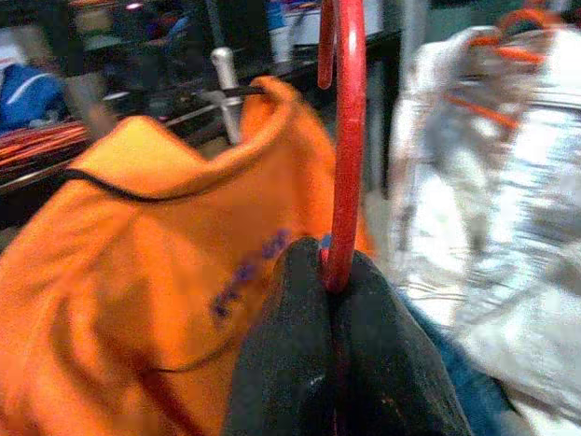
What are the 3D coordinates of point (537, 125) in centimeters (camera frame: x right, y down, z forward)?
(20.8, -7.8, 31.5)

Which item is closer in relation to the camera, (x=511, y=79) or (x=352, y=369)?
(x=352, y=369)

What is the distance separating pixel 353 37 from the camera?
0.061 metres

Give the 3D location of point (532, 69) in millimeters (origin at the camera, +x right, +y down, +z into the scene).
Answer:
(215, -132, 333)

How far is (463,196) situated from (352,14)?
402 millimetres

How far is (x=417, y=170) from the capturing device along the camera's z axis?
43.8cm

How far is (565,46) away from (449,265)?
23.3cm

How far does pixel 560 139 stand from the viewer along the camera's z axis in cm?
29.7

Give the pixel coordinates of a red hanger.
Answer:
(347, 137)

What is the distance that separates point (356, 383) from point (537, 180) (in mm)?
327

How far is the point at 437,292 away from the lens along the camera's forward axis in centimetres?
43.3

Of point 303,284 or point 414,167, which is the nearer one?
point 303,284

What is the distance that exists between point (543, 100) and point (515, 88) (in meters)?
0.046

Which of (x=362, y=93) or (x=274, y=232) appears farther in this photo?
(x=274, y=232)

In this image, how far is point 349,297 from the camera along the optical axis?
0.230 ft

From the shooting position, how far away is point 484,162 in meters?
0.403

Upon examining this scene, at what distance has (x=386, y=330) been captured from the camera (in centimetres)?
6.4

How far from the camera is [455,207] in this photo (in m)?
0.428
